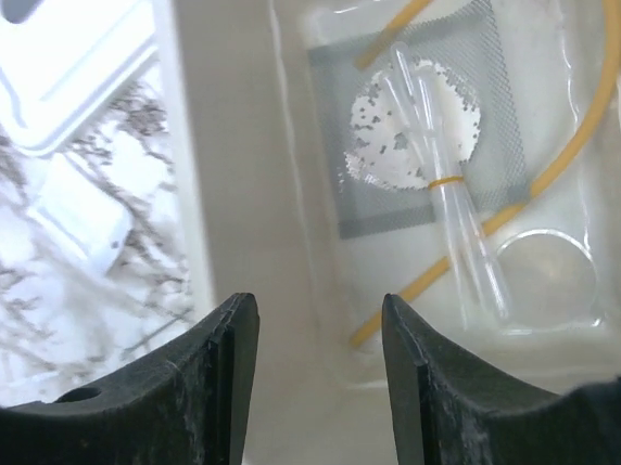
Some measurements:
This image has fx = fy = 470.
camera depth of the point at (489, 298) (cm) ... 28.9
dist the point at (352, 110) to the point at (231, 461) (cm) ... 24.8
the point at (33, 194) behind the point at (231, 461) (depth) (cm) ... 29.6
